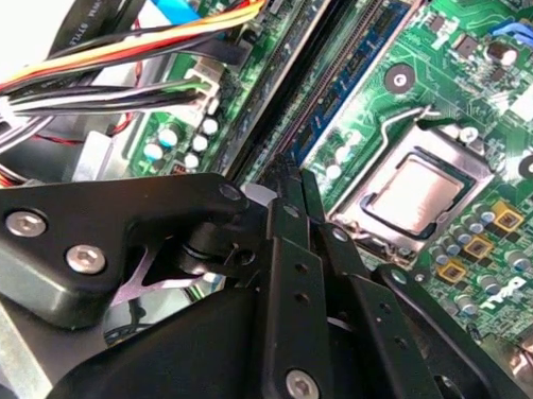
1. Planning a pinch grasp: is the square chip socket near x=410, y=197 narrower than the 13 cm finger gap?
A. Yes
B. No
A
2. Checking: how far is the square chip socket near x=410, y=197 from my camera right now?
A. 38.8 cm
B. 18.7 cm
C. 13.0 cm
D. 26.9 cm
B
